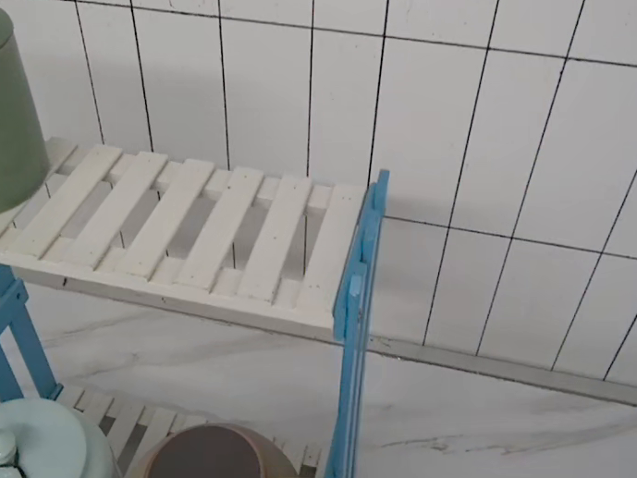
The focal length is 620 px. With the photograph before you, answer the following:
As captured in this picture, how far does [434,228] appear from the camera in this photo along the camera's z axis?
0.589 metres

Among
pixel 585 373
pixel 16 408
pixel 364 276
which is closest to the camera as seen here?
pixel 364 276

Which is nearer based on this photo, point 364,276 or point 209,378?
point 364,276

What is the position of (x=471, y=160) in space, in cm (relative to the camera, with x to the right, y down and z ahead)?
(13.0, -6.1, 54.0)

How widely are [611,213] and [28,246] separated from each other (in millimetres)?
455

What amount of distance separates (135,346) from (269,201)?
33.6 centimetres

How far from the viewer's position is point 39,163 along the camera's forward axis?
357mm

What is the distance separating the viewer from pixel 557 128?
50.6 cm

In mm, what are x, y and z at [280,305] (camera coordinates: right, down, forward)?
(-20, 32, 309)

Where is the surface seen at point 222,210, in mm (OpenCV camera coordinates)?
(-55, -14, 353)

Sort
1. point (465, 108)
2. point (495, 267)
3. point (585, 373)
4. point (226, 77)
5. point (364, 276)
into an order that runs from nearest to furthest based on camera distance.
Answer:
1. point (364, 276)
2. point (465, 108)
3. point (226, 77)
4. point (495, 267)
5. point (585, 373)

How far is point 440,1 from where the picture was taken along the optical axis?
47.5 cm

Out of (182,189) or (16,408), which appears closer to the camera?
(182,189)

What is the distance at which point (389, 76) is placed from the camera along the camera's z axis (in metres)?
0.516

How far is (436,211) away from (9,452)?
392 mm

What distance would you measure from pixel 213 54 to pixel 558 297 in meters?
0.382

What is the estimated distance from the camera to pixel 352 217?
352mm

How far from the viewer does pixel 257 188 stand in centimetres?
37.0

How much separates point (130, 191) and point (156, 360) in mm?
298

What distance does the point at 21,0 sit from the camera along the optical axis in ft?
1.819

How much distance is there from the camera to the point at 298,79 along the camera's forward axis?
1.760 ft

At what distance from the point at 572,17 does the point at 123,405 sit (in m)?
0.475

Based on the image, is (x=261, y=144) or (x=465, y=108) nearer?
(x=465, y=108)
